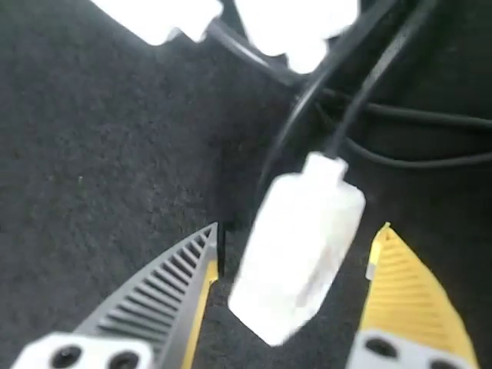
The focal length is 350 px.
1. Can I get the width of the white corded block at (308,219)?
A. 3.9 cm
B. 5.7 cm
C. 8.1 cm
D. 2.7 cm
D. 2.7 cm
